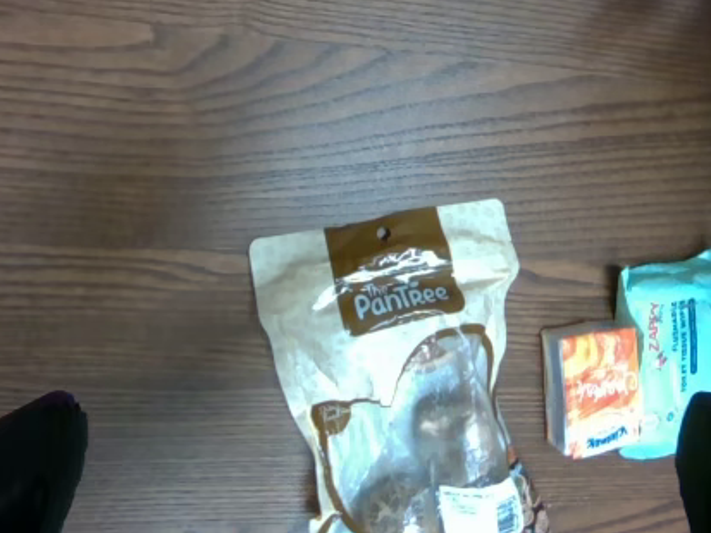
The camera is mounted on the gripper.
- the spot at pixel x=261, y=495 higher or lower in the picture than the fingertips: lower
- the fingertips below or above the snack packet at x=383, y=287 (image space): below
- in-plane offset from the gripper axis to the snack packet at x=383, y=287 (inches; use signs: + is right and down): [0.3, 3.7]
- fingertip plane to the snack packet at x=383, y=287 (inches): 7.6
